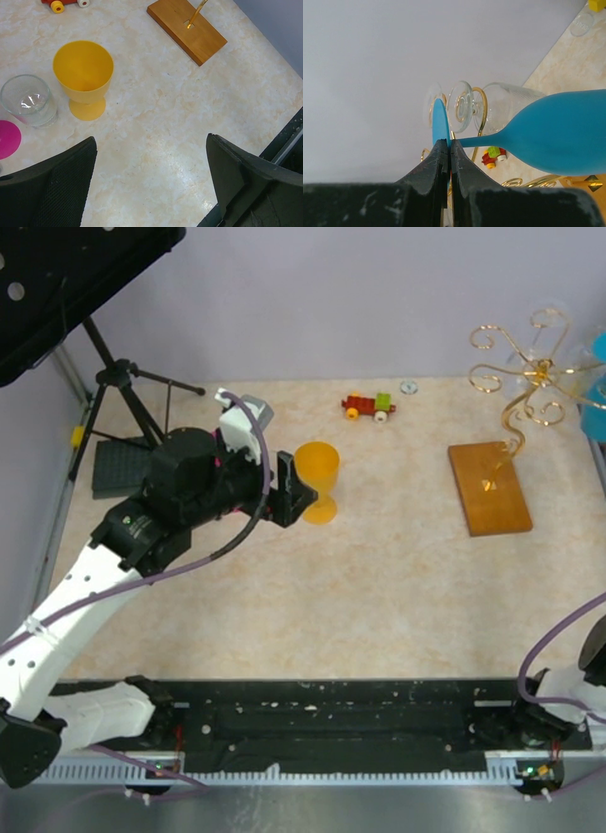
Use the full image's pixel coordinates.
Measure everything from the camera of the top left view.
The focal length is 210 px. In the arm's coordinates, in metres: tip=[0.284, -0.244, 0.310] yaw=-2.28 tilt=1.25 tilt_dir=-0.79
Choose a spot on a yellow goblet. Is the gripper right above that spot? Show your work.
Yellow goblet: pixel (84, 70)
Going straight down, the gripper lands at: (119, 173)
Error right in the picture: about -0.080 m
Error up in the picture: about 0.163 m
Picture right, in the arm's axes = (cos(yaw), sin(yaw)) = (cos(-2.28), sin(-2.28)) = (-0.651, -0.759)
Picture up, in the arm's axes = (-sin(yaw), cos(yaw)) = (0.759, -0.651)
Move = error right * picture right + error up * picture up = -0.080 * (-0.651, -0.759) + 0.163 * (0.759, -0.651) = (0.176, -0.045) m
Goal = tip + move = (0.284, -0.244) + (0.176, -0.045) = (0.460, -0.289) m
Length of the move = sqrt(0.176^2 + (-0.045)^2) = 0.182 m
Lined up (within 0.02 m)? 0.182 >= 0.02, so no
